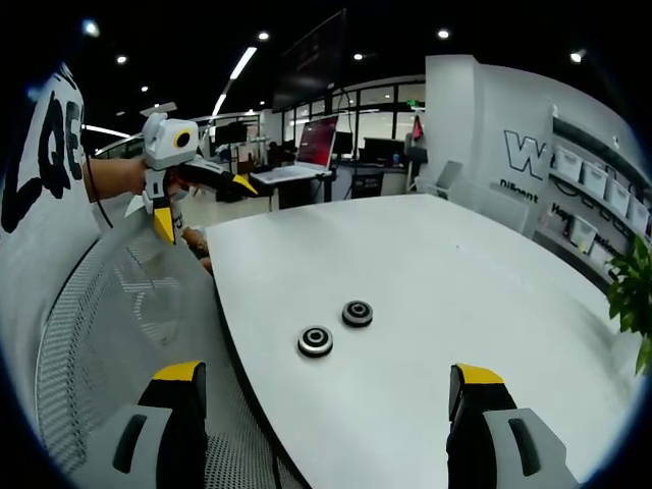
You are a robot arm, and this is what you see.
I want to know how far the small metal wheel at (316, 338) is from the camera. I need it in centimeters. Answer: 25.0 cm
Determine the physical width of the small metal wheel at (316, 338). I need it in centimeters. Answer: 4.2 cm
